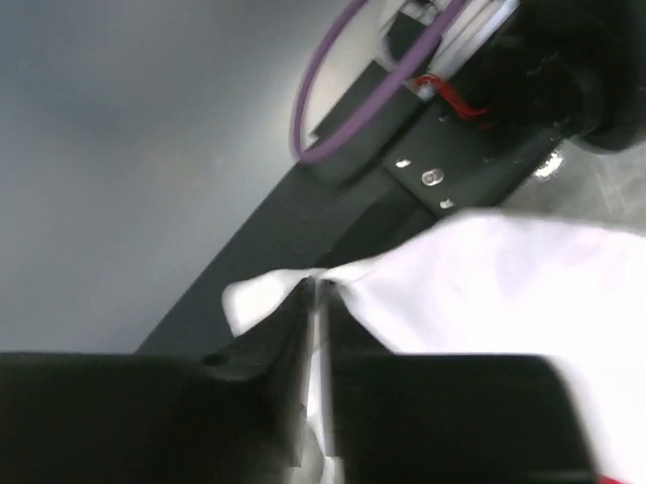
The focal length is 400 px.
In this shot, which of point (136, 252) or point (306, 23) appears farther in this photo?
point (136, 252)

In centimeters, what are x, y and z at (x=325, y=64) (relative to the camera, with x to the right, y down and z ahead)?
(-0.4, -12.0, 27.0)

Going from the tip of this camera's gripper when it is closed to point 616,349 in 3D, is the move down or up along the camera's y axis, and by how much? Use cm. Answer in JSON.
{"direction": "down", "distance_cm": 3.7}

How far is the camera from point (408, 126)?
0.264m

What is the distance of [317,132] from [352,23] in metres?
0.077

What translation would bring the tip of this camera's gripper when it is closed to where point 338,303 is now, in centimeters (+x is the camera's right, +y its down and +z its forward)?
(0.8, 0.0, -3.3)

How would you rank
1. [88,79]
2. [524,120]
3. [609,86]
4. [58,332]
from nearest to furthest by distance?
[609,86] < [524,120] < [88,79] < [58,332]

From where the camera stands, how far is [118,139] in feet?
0.944

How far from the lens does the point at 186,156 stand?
28.5cm

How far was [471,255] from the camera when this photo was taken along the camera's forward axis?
219 millimetres

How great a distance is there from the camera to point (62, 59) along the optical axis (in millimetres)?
284

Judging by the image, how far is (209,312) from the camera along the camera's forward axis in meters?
0.291

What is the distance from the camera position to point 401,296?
0.232 m

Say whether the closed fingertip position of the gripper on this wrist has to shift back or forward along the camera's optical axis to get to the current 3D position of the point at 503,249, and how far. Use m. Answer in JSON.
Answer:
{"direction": "forward", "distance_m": 0.065}

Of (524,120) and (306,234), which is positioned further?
(306,234)

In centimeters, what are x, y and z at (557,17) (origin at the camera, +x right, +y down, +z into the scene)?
(8.2, -8.0, 14.1)

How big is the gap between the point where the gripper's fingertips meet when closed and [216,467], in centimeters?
11.1

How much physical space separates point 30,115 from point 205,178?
0.140 meters

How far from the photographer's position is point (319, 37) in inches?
10.63

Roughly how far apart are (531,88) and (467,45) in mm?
102

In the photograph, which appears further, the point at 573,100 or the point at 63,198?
the point at 63,198

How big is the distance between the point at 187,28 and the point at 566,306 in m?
0.298

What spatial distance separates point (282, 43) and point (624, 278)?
0.250 m

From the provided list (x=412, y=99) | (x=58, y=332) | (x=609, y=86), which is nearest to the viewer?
(x=609, y=86)

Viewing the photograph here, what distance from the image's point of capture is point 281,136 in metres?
0.278

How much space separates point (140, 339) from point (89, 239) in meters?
0.085

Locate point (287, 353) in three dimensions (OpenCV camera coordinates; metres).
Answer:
(-0.009, 0.023, 0.082)
